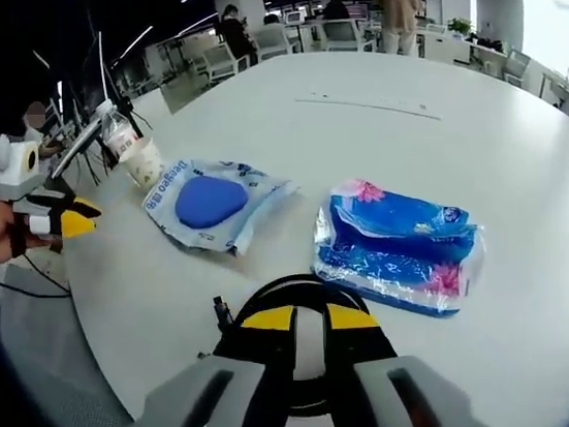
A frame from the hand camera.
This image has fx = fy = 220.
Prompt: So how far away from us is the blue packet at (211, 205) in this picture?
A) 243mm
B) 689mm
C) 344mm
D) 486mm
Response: A

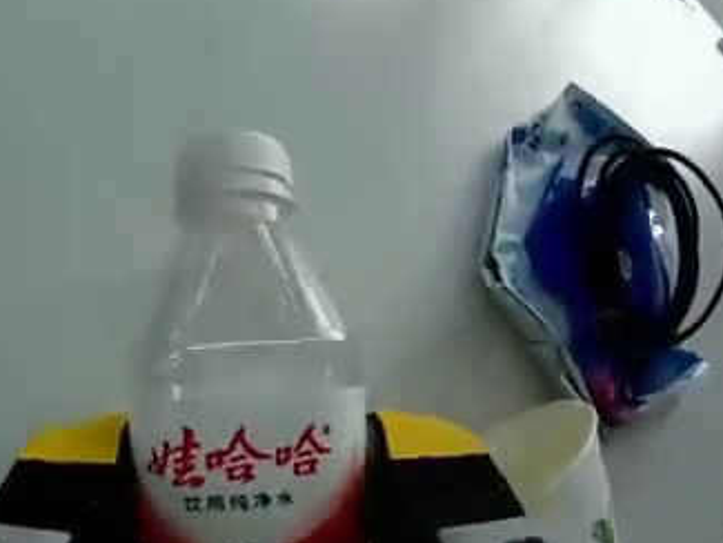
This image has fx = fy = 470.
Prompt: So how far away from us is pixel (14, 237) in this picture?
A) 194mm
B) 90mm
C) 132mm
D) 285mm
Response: C

